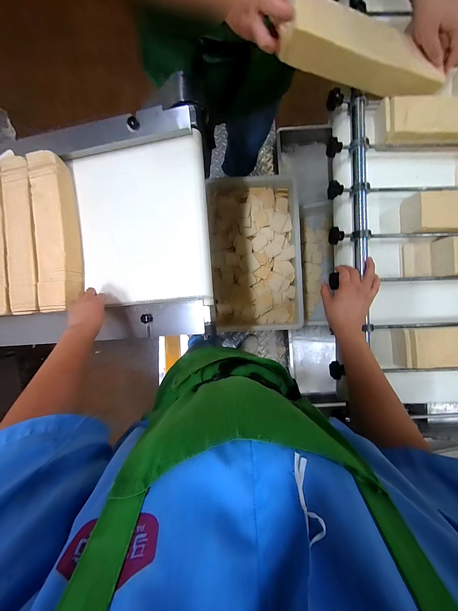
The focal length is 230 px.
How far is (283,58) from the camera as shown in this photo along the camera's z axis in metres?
0.41

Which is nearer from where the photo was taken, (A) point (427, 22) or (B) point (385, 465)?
(B) point (385, 465)

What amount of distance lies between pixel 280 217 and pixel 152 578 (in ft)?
3.57

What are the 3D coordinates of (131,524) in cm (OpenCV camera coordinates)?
(-6.8, 15.4, 16.4)

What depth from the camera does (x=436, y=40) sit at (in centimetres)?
43.3

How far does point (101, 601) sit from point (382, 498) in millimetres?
208

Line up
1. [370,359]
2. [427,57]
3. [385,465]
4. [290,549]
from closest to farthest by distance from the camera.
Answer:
[290,549] → [385,465] → [370,359] → [427,57]

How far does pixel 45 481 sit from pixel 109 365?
1.56 m

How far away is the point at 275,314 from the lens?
1076 mm

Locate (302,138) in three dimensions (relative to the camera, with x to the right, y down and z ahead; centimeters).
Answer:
(47.4, -107.8, 150.6)

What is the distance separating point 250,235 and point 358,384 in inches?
30.44

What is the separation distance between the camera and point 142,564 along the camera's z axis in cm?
14.4

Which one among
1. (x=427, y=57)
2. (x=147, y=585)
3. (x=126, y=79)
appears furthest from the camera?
(x=126, y=79)

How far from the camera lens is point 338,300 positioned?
0.44 meters

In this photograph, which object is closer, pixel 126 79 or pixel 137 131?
pixel 137 131

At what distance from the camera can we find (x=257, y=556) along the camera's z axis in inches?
6.11

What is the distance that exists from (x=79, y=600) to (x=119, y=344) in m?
1.62

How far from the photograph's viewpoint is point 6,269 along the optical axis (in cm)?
58.1

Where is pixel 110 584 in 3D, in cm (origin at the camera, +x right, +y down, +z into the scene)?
(-7.1, 16.7, 14.0)

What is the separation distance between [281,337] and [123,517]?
130.6 centimetres

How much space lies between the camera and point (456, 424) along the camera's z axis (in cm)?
50.6

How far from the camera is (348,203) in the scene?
520mm

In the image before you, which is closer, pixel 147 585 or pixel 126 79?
pixel 147 585
